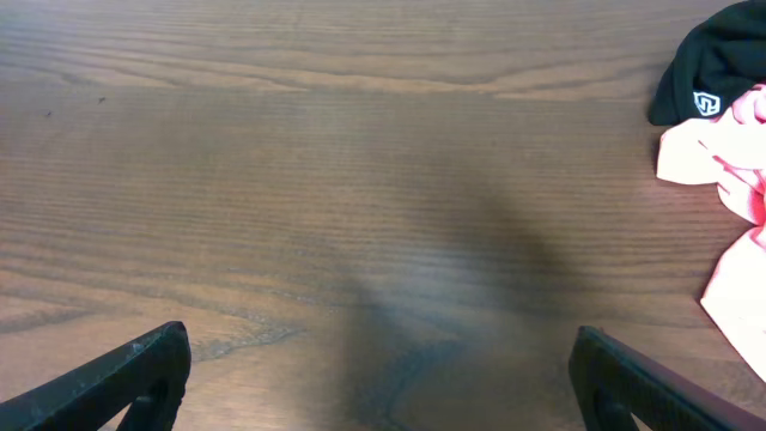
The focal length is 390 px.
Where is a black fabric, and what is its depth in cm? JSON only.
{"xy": [716, 67], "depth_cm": 24.1}
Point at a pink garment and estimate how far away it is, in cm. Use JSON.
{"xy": [711, 149], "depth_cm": 22.8}
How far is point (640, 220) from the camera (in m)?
0.226
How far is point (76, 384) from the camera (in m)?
0.063
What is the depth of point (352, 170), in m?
0.252
